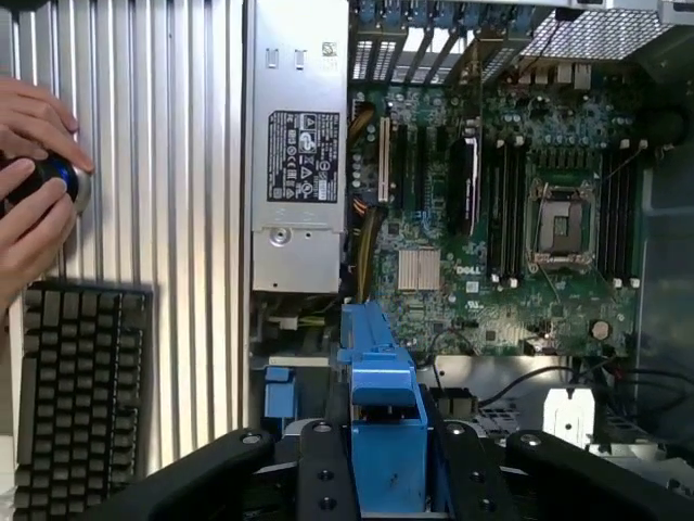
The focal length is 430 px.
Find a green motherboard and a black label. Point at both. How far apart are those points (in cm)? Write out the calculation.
Green motherboard: at (557, 151), depth ≈ 45.8 cm
Black label: at (301, 138), depth ≈ 30.3 cm
Difference in the image plane ≈ 26.2 cm
Depth difference = 45.8 − 30.3 = 15.5 cm
Straight-line distance = √(difference in the image plane² + depth difference²) = √(26.2² + 15.5²) = 30.4 cm
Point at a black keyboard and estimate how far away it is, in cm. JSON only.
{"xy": [85, 333], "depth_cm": 44.2}
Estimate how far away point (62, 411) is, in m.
0.445
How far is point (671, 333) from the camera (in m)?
0.421
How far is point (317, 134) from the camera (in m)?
0.303
